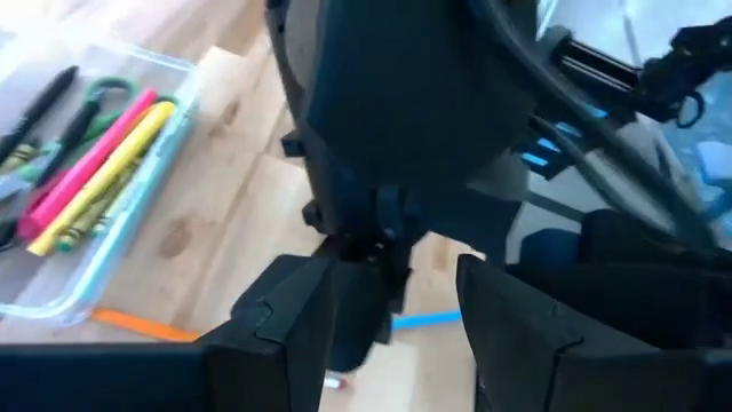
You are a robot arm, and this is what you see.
Prompt: Hit the box at [52, 286] from its right side, as seen in the image: would it move toward the picture's middle?
Response: no

Prompt: In a 1x2 grid whose cells are indexed by increasing x, which cell contains the pink pen at [80, 173], column 1 or column 0?
Response: column 0

Prompt: If the yellow pen at [141, 136] were slid sideways to the nearer side edge of the photo, which edge would it reach, left or right?
Response: left

